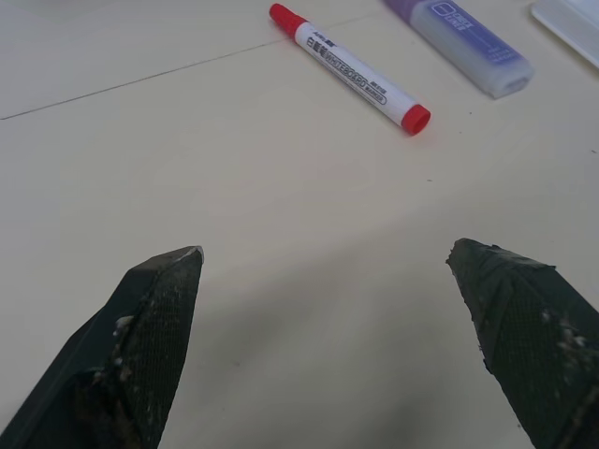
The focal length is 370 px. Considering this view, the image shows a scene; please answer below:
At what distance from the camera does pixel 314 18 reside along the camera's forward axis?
0.24 metres

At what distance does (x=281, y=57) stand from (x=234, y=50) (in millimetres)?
30

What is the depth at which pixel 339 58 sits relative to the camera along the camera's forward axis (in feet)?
0.65

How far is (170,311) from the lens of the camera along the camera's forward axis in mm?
78

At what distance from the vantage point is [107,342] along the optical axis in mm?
59

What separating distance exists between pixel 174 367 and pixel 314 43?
18.6cm

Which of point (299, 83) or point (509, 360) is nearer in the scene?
point (509, 360)

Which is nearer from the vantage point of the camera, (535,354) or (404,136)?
(535,354)

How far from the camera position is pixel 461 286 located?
0.10 metres

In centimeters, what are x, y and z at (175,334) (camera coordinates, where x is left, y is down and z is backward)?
(2.7, 2.3, -8.0)

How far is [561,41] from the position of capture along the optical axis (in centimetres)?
22.3

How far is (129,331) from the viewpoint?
6.1cm

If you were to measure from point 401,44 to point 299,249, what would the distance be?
0.512ft

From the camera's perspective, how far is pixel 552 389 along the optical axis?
64 mm

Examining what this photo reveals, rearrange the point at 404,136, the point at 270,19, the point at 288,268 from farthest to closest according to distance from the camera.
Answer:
the point at 270,19, the point at 404,136, the point at 288,268

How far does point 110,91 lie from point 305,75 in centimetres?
11.2

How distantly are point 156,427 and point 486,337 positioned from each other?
2.83 inches

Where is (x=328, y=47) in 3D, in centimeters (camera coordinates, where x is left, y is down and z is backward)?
(-1.6, -9.7, -20.1)

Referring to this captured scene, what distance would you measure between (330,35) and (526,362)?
219 mm

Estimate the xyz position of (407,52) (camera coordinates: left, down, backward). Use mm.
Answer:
(-65, -104, -222)

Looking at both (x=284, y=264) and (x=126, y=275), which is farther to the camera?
(x=284, y=264)

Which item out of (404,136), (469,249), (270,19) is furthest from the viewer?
(270,19)

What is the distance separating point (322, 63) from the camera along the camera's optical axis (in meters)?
0.21
